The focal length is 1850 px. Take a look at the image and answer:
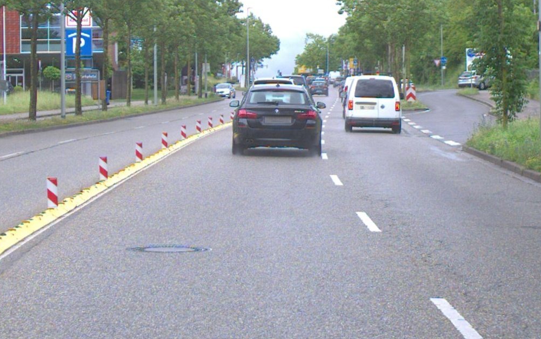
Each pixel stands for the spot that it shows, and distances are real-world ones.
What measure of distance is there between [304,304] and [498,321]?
5.33 ft

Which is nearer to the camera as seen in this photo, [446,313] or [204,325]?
[204,325]

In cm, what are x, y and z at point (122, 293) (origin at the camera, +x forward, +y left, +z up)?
(1317, 105, -87)

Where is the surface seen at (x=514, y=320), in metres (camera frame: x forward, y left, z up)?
(12.13, -1.59, -0.97)

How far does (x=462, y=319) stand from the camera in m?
12.1

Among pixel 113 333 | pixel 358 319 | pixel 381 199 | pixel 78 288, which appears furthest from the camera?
pixel 381 199

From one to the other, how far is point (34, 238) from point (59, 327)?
6.28 metres

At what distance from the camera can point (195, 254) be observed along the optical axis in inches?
635

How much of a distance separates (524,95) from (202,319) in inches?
1234

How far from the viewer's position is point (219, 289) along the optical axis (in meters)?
13.6

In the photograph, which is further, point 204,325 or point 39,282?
point 39,282

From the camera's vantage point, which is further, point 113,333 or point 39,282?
point 39,282

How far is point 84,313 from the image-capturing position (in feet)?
39.6

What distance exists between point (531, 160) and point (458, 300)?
2133 cm

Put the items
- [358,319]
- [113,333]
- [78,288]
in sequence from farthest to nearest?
1. [78,288]
2. [358,319]
3. [113,333]

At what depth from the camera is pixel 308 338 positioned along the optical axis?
36.4 feet

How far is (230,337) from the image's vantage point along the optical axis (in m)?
11.3

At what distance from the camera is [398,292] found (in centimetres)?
1346

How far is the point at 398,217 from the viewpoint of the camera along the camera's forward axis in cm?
2098

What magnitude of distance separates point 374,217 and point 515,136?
58.1 feet

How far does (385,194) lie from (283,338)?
15.0 metres

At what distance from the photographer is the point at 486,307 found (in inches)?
504

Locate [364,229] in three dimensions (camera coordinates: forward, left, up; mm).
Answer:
(19147, -971, -614)
